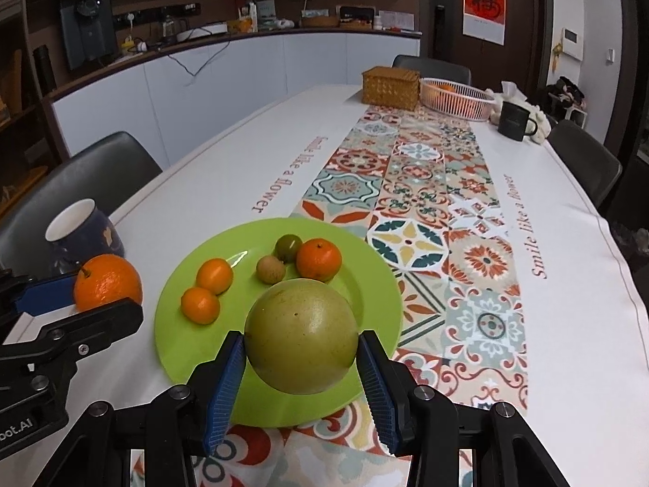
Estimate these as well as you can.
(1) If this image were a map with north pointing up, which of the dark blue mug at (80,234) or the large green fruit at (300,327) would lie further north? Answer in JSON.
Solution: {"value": "the dark blue mug"}
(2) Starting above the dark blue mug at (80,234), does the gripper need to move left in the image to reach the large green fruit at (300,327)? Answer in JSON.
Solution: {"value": "no"}
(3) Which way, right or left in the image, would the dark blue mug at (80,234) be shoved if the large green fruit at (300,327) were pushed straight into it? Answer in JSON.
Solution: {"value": "left"}
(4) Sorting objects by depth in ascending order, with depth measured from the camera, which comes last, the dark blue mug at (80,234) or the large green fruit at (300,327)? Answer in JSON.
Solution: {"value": "the dark blue mug"}
